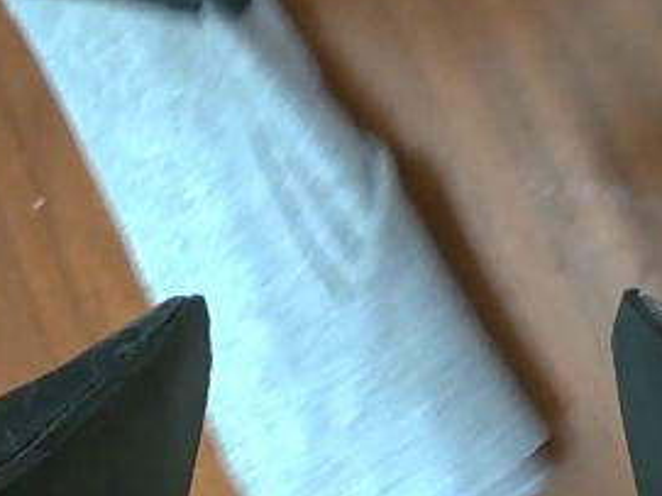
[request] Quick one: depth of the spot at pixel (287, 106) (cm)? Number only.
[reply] 24.4
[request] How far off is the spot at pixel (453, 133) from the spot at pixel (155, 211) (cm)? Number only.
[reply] 8.9
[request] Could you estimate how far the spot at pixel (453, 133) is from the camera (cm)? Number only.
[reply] 23.6
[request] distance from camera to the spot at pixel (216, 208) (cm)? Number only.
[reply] 26.0
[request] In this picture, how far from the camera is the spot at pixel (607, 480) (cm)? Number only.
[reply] 23.4
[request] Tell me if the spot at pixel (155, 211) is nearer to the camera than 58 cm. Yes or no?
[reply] Yes
